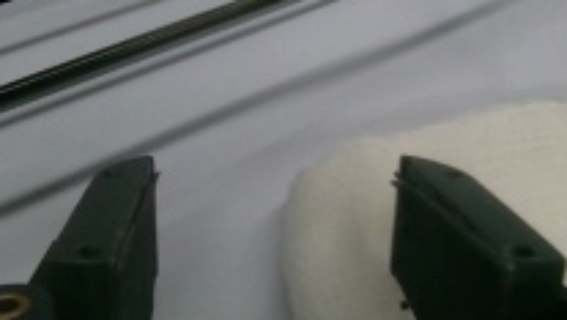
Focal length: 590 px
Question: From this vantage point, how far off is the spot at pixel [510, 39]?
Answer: Depth: 17.0cm.

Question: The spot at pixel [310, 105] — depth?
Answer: It's roughly 14.5cm from the lens.

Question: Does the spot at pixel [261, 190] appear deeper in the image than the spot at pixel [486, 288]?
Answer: yes

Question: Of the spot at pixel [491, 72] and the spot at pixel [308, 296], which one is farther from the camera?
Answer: The spot at pixel [491, 72] lies farther out.

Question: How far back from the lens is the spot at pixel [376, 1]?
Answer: I'd say 16.5cm.

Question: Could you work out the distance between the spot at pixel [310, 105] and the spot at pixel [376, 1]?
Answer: It comes to 4.1cm.

